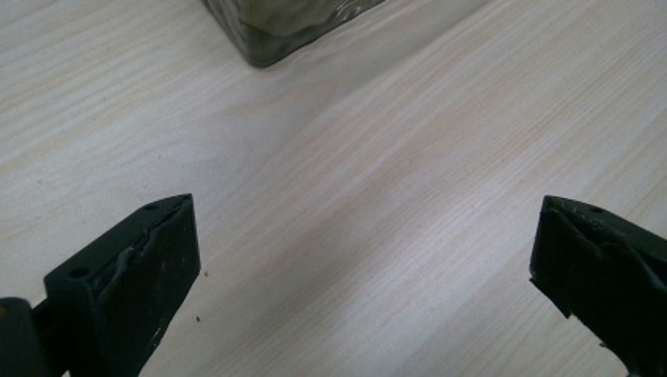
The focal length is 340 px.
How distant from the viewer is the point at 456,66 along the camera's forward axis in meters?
0.20

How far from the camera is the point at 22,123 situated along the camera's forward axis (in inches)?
6.18

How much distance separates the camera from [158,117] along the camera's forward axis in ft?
0.55

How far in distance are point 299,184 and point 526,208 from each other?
0.404ft

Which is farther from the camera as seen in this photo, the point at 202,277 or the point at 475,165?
the point at 475,165

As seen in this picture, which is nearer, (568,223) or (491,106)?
(568,223)

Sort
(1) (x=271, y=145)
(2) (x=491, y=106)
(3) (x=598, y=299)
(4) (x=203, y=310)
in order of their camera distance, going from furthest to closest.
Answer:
1. (2) (x=491, y=106)
2. (1) (x=271, y=145)
3. (4) (x=203, y=310)
4. (3) (x=598, y=299)

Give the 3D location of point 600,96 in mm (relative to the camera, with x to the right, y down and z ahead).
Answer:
(164, -57, 209)

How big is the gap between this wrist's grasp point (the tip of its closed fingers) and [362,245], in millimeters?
58

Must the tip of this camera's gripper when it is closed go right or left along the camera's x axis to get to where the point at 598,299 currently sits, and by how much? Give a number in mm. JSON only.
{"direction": "right", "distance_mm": 45}

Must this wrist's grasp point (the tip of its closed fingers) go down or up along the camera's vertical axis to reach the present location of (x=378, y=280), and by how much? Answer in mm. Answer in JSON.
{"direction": "down", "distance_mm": 37}

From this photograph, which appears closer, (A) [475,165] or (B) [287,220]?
(B) [287,220]

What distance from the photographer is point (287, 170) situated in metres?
0.17

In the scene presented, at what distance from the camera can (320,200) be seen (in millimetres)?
170

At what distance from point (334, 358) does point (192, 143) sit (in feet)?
0.40

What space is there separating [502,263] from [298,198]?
0.11 m

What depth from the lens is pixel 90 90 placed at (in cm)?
16.5

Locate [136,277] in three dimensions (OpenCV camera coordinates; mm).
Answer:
(-38, 17, 65)

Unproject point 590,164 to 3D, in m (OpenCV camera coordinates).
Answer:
(0.150, -0.014, 0.197)

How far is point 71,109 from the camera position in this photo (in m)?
0.16

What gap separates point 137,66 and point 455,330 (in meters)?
0.20

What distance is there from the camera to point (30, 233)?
148mm

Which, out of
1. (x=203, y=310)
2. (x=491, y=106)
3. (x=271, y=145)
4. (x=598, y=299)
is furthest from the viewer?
(x=491, y=106)

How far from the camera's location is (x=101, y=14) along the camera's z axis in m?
0.17

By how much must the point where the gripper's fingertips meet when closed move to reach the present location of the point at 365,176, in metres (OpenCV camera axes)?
(0.007, -0.014, 0.062)

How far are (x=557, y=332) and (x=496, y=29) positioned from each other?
0.576 feet

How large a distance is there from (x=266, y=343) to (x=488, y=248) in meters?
0.12
